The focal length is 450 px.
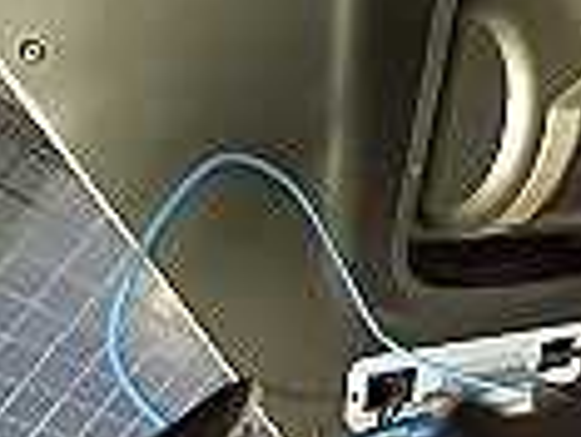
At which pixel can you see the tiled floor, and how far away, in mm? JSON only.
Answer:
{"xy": [7, 315], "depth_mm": 567}

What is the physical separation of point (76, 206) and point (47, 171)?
5.1cm

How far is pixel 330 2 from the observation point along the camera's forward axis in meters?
0.234

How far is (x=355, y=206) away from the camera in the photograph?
0.861ft

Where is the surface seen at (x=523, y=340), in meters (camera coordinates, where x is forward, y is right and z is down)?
(0.336, 0.183, 0.095)

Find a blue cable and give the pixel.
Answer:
[230, 156]

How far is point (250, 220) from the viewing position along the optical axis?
248 mm

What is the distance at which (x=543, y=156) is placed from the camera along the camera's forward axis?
187mm

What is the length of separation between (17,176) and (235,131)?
400 mm

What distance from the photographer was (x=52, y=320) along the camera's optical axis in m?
0.585

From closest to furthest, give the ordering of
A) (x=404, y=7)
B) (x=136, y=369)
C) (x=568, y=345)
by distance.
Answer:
(x=404, y=7), (x=568, y=345), (x=136, y=369)

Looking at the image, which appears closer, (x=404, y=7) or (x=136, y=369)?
(x=404, y=7)

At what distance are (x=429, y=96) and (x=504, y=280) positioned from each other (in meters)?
0.148

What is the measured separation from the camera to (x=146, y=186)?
0.749 ft

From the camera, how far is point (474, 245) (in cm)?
34.0

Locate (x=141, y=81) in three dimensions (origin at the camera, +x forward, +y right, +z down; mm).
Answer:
(217, -70, -65)

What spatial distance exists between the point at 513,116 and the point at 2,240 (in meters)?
0.561

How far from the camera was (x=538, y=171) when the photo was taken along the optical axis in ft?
0.620

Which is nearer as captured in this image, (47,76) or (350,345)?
(47,76)
